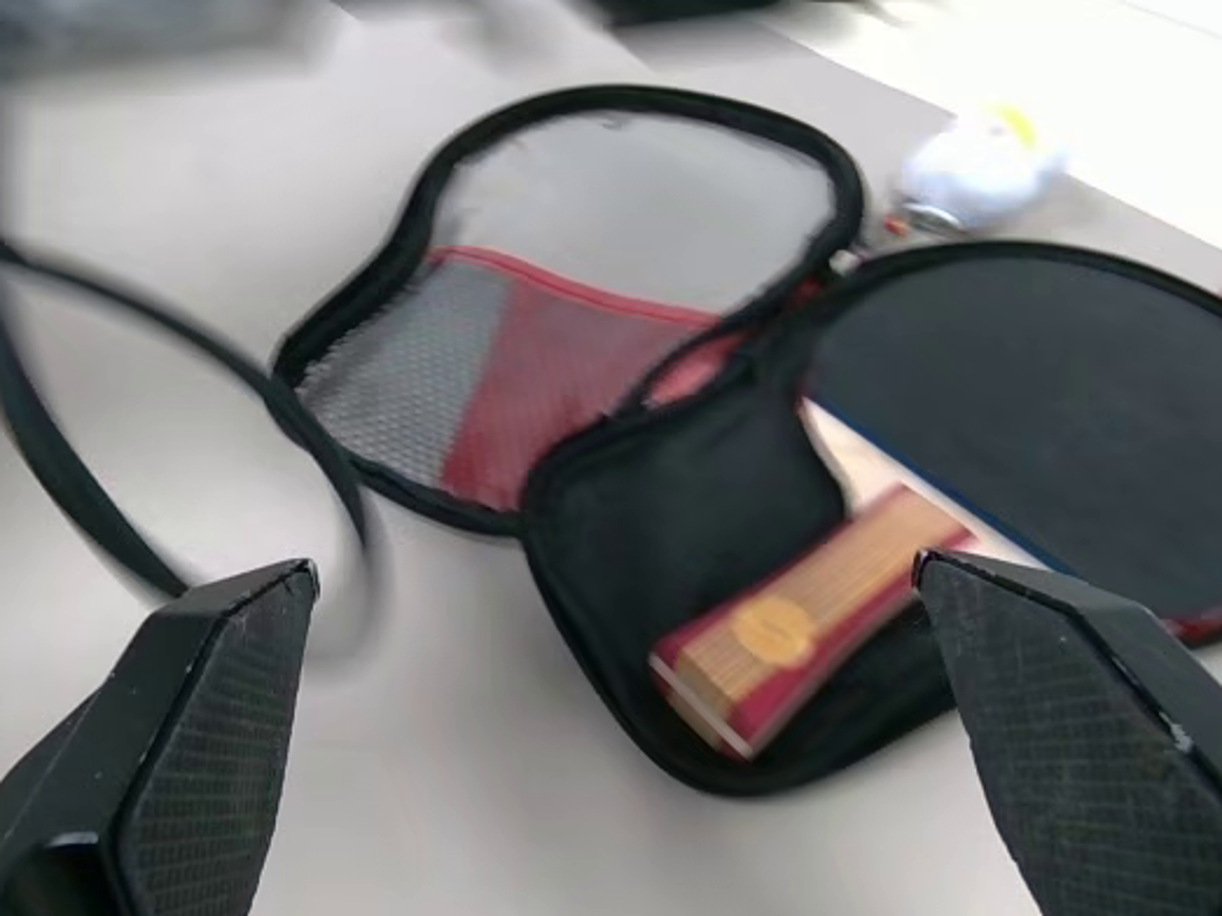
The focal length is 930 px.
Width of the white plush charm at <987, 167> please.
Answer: 42 mm
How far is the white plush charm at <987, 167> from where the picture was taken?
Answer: 363 mm
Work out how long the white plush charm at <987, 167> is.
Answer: 68 mm
